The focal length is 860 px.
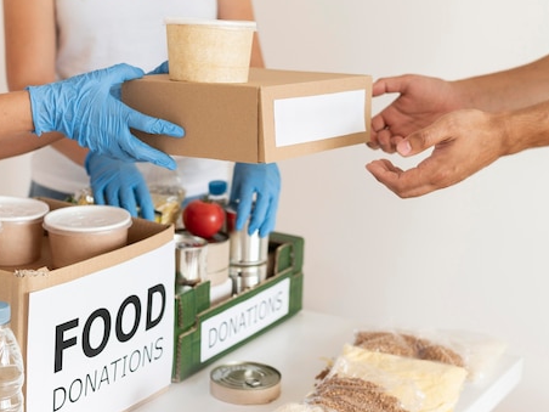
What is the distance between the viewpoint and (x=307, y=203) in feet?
9.59

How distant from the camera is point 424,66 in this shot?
2617 mm

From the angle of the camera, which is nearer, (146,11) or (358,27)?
(146,11)

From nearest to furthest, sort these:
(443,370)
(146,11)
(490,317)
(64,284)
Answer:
1. (64,284)
2. (443,370)
3. (146,11)
4. (490,317)

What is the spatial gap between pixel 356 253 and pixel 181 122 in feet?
5.19

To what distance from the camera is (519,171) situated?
8.25 ft

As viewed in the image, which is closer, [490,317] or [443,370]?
[443,370]

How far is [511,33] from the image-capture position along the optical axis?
248cm

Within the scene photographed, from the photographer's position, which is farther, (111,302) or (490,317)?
(490,317)

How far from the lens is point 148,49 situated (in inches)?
76.4

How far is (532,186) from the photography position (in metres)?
2.50

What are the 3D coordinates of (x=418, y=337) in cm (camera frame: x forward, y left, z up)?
(159, -27, -24)

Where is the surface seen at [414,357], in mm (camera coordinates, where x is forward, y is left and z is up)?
(1520, -248, -269)

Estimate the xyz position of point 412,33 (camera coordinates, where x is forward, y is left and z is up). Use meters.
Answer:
(2.63, -0.42, 0.52)

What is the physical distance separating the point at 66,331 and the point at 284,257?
64cm

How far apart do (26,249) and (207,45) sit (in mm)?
440

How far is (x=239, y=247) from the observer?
165 cm

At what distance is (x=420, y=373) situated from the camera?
1.41 m

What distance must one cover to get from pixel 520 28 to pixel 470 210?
21.7 inches

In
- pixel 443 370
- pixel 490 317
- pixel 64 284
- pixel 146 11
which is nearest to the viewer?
pixel 64 284

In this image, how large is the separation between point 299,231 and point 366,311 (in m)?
0.36

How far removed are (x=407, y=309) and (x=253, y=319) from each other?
1241 mm

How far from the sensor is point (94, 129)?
4.60 feet
